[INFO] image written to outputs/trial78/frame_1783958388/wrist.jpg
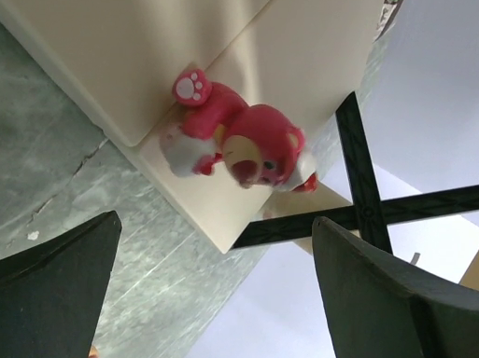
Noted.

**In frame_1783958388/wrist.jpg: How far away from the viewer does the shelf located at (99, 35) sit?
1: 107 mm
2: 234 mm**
1

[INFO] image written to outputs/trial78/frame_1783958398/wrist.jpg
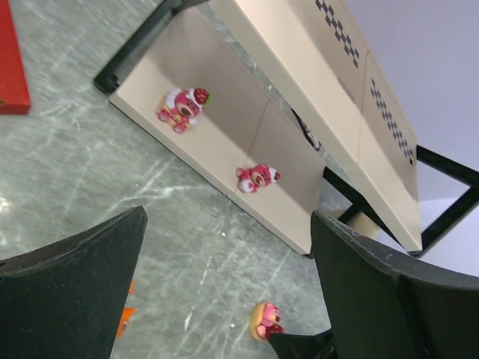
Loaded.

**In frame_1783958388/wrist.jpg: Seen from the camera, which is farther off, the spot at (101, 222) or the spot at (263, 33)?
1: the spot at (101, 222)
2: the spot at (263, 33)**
2

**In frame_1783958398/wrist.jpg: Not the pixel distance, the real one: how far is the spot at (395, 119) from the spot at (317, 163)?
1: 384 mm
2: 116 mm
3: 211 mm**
3

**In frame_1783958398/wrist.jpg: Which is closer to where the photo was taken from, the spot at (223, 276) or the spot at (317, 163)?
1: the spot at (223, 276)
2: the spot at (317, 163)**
1

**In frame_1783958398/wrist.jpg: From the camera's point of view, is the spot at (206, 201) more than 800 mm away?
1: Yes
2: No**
2

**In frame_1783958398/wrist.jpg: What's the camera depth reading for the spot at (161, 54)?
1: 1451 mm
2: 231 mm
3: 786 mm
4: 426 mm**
4

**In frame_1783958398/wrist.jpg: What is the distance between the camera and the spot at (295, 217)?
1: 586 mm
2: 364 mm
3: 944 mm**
1

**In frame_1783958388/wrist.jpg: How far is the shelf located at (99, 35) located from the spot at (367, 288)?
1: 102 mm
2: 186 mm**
1

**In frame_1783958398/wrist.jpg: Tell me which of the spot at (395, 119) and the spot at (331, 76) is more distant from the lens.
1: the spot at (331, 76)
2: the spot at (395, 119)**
2

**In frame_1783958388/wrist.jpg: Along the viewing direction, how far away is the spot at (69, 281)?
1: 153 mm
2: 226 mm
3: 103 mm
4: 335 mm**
3

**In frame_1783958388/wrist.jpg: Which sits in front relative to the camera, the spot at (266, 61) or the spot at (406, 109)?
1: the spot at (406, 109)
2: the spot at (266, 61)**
2

